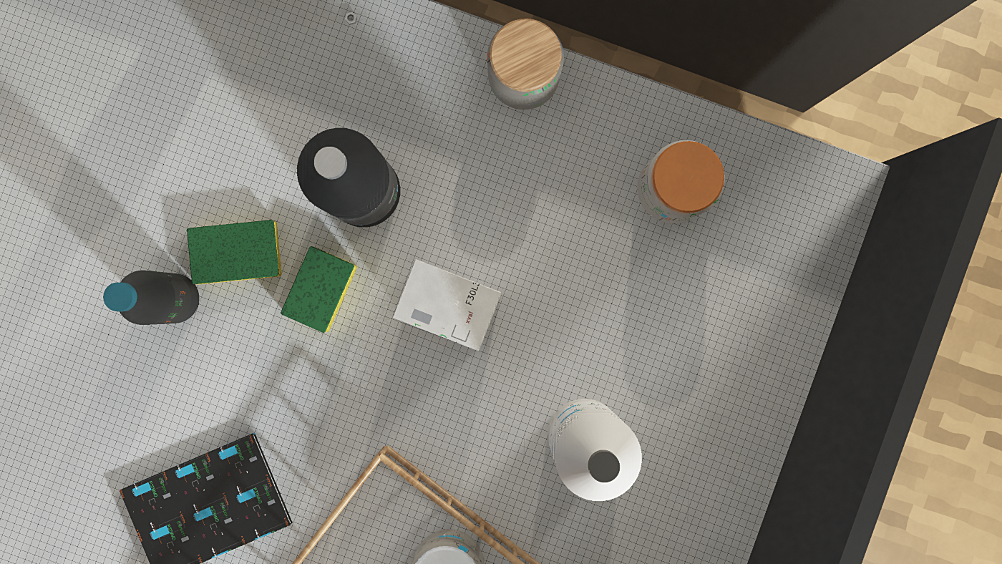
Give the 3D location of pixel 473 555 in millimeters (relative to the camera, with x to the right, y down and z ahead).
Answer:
(-31, 307, 1476)

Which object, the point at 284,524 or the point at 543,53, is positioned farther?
the point at 284,524

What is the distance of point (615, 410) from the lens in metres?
1.571

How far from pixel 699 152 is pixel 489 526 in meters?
0.504

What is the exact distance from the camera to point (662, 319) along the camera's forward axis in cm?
157.3

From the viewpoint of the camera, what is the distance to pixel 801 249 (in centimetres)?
157.4

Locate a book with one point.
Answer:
(207,504)

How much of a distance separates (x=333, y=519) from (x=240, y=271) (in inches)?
12.23

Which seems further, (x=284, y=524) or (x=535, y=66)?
(x=284, y=524)

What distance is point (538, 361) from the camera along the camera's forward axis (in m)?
1.572

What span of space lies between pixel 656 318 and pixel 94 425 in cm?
68.5

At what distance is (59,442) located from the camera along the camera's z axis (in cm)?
157.1

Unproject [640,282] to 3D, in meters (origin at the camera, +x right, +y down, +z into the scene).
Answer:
(0.167, 0.000, 1.573)

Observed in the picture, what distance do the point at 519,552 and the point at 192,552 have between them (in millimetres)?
387

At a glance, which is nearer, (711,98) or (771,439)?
(771,439)

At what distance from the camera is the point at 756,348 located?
1572 millimetres

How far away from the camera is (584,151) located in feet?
5.173

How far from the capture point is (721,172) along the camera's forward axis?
1.438 meters
